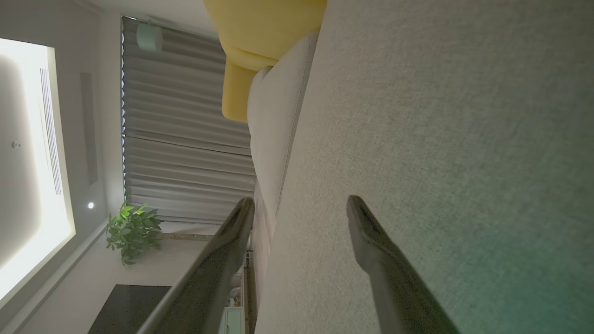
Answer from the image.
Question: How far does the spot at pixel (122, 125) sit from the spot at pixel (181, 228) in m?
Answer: 1.83 metres

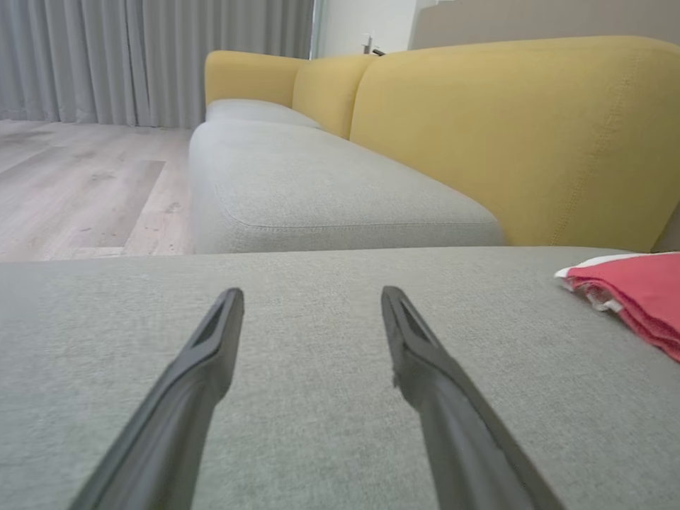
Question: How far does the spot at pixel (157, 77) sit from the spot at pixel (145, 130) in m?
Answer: 0.52 metres

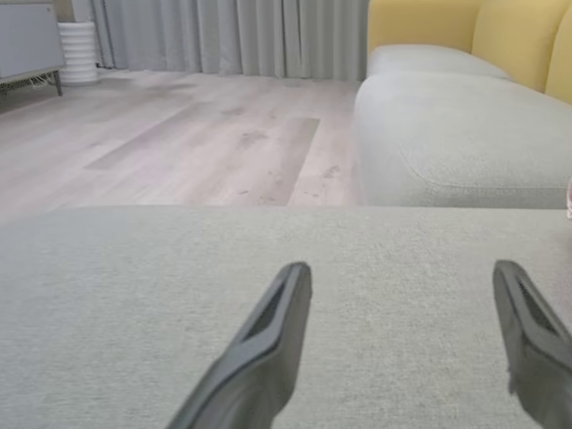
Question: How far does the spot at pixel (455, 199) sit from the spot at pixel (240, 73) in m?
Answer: 3.39 metres

